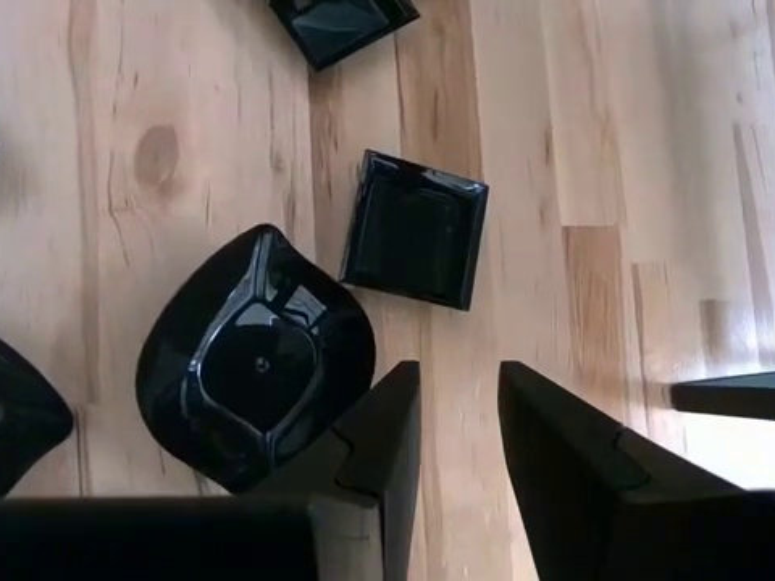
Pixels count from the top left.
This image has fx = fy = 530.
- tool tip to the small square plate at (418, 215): 145mm.
